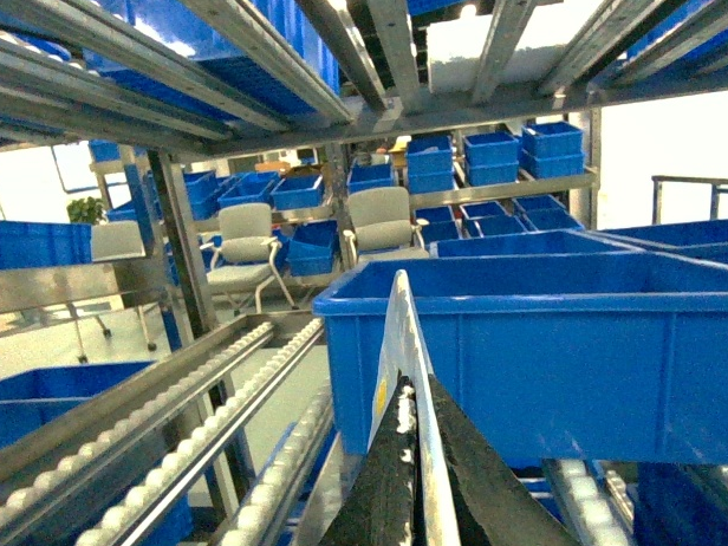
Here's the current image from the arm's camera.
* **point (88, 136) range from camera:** 79.5 centimetres
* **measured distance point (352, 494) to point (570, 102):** 117.1 centimetres
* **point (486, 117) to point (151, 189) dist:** 80.5 centimetres
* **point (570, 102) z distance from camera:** 105.8 centimetres
